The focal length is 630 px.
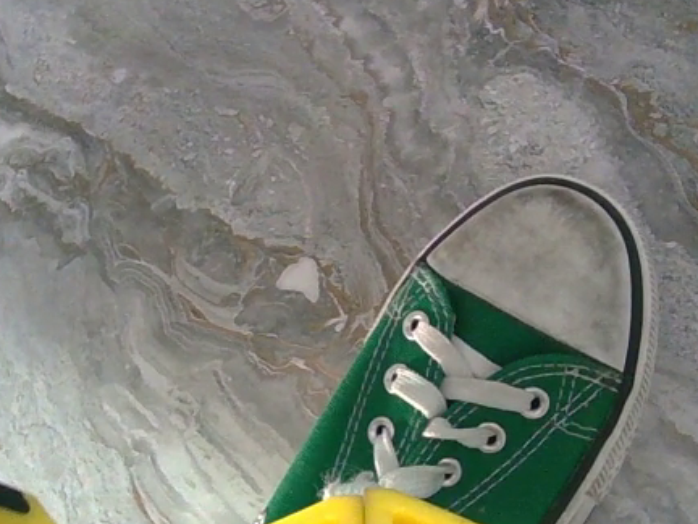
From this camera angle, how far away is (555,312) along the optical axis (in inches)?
7.52

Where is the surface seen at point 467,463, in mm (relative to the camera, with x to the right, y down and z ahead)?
(36, 61, 190)

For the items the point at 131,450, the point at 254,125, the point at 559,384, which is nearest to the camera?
the point at 559,384

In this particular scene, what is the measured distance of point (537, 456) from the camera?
18.6cm

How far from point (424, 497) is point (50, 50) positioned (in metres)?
0.35

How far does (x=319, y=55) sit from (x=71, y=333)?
18.0 cm

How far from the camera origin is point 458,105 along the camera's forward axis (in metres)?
0.28

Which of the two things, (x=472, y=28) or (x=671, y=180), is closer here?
(x=671, y=180)

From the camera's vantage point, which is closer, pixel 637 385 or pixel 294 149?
pixel 637 385

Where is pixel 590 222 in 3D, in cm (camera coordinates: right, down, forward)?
(7.6, -1.2, 19.7)

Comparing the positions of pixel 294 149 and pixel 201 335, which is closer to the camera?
pixel 201 335

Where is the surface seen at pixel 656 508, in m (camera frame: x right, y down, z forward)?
(0.098, 0.079, 0.196)

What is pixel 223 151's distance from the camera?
0.31m

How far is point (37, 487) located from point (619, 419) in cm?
24.1

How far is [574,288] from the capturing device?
0.630 ft

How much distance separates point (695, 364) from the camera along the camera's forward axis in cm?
20.9

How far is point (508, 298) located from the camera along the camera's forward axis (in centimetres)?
19.6

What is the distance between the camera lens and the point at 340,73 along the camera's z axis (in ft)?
1.01

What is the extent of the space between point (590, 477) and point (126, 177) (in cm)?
25.8

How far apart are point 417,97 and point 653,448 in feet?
0.57

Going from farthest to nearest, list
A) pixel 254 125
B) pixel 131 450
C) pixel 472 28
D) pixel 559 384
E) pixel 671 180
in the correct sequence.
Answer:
pixel 254 125, pixel 472 28, pixel 131 450, pixel 671 180, pixel 559 384

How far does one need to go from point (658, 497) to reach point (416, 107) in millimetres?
183

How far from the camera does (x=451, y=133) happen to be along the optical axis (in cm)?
27.4
